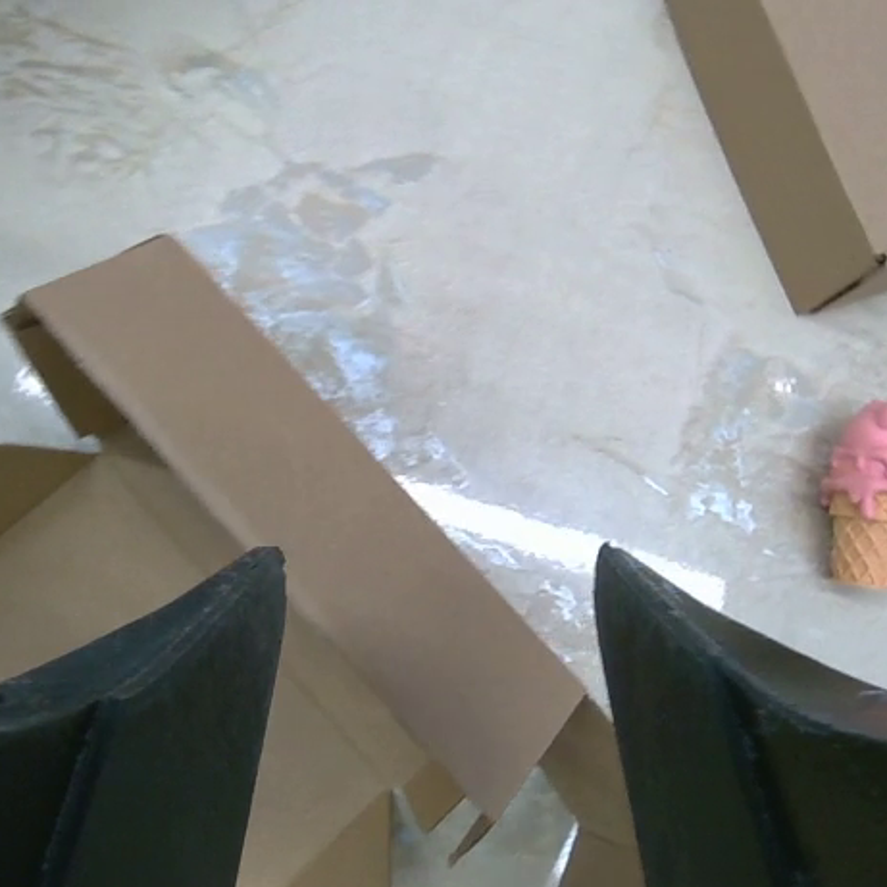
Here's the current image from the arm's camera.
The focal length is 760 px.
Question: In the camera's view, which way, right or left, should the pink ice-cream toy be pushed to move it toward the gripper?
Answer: left

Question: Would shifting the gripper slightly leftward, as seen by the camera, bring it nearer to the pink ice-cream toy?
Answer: no

